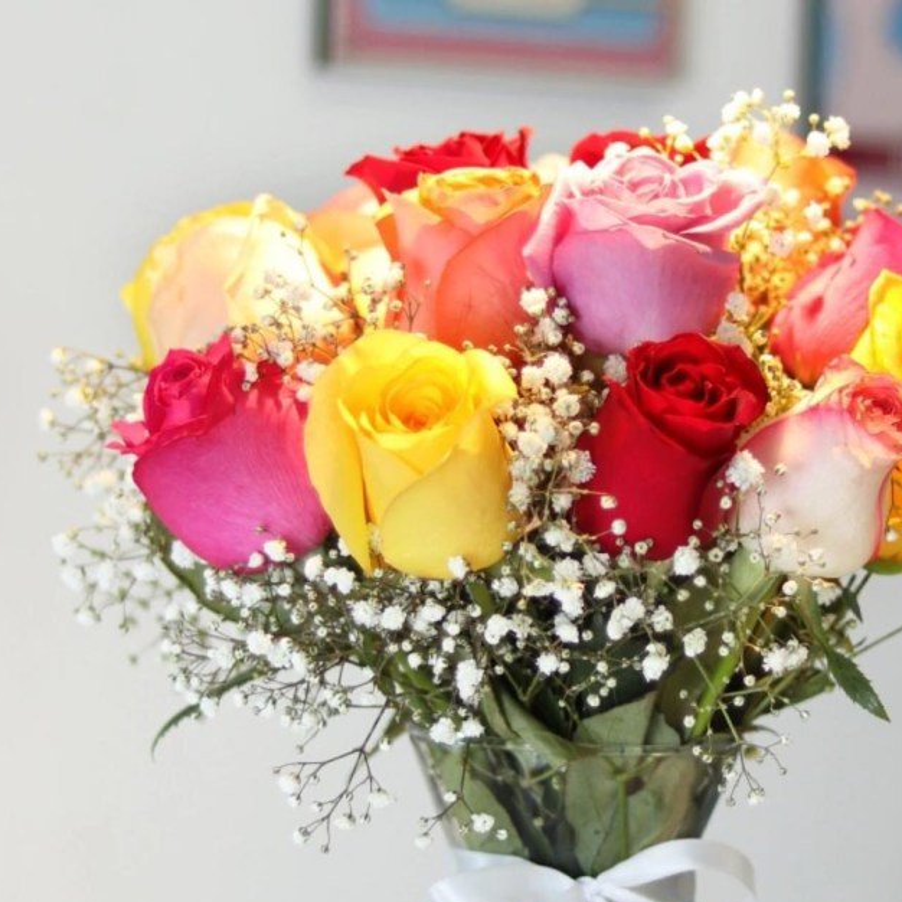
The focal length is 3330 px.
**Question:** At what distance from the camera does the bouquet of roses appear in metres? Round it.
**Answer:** ~0.97 metres

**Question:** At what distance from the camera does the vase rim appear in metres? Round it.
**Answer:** ~1.02 metres

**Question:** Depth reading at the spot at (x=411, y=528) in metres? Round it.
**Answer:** ~0.95 metres

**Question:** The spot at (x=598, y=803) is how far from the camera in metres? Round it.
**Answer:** ~1.03 metres

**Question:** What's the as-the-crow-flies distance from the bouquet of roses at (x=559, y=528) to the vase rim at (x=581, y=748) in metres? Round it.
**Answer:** ~0.08 metres

